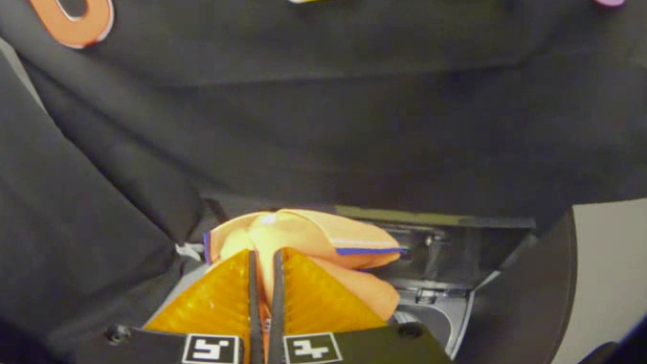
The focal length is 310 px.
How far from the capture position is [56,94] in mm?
564

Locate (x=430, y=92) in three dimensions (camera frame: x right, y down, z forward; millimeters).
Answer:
(193, -169, 498)

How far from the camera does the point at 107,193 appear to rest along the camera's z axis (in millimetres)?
784

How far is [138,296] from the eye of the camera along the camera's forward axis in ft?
3.425

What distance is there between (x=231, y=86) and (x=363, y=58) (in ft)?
0.847

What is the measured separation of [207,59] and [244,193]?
1.616 ft

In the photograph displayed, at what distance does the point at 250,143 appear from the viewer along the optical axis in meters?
0.676

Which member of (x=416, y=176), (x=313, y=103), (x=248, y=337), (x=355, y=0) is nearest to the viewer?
(x=248, y=337)

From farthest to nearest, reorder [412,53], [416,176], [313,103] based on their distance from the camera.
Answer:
1. [416,176]
2. [313,103]
3. [412,53]

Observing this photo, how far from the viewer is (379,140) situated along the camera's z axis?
0.618m

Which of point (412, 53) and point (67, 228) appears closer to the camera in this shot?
point (412, 53)

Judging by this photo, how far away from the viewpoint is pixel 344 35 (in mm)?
423

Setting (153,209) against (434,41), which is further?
(153,209)

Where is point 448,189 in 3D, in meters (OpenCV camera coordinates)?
(0.316, 0.033, 0.736)

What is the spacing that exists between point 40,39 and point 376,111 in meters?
0.816

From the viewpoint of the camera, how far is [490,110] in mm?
512

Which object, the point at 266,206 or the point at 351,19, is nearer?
the point at 351,19

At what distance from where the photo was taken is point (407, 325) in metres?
0.080

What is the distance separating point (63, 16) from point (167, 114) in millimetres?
376

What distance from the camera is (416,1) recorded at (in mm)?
353

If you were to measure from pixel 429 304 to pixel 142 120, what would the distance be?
74.9cm

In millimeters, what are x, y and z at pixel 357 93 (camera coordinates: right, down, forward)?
(63, -175, 521)

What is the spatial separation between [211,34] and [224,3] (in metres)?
0.076
